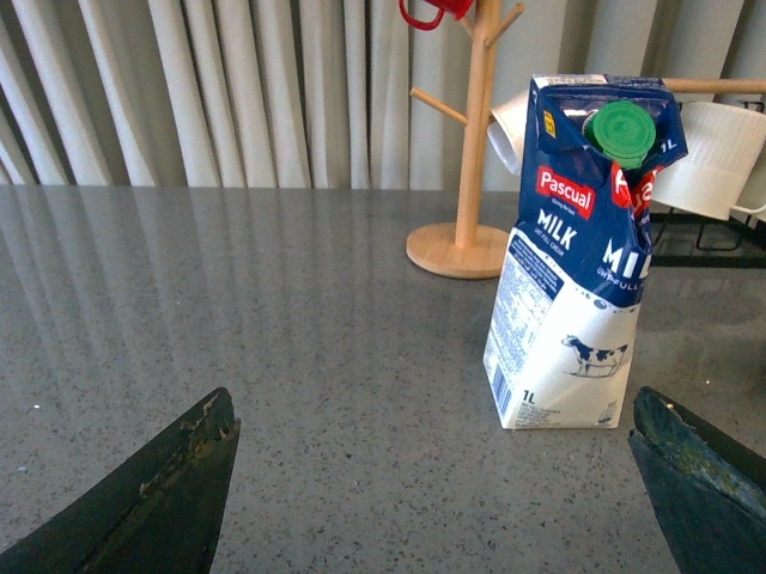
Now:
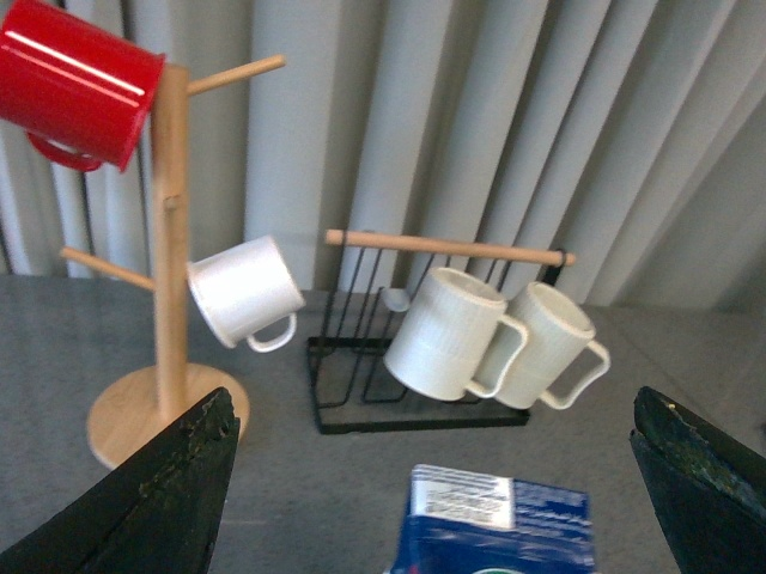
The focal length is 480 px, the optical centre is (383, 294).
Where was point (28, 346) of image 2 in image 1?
[343, 219]
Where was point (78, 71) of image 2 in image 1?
out of view
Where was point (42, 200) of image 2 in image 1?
[338, 123]
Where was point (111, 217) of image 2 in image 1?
[386, 130]
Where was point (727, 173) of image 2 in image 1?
out of view
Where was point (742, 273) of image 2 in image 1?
out of view
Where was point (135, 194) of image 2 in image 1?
[405, 108]
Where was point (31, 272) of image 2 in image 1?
[326, 184]
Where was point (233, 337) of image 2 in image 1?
hidden
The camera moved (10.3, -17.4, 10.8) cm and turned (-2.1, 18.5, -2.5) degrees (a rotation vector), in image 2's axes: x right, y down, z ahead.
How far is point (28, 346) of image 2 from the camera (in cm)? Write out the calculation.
Match in image 1: (343, 219)
Lens distortion: small
With the camera's turn undone = (343, 219) rotated by (2.1, -18.5, 2.5) degrees = (180, 188)
Shift in y = 188 - 346 = -158 px
Pixels from centre = 188 - 294 = -106 px
Depth = (focal length · move down - pixels from centre · move ahead) / shift = (480 · (-17.4) - (-106) · 10.8) / (-158) = (-8352 - (-1144.8)) / (-158) = -7207.2 / (-158) = 45.6 cm
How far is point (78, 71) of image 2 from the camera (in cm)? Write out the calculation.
Match in image 1: out of view, so can't triangulate
Estimated depth ≈ 24.0 cm
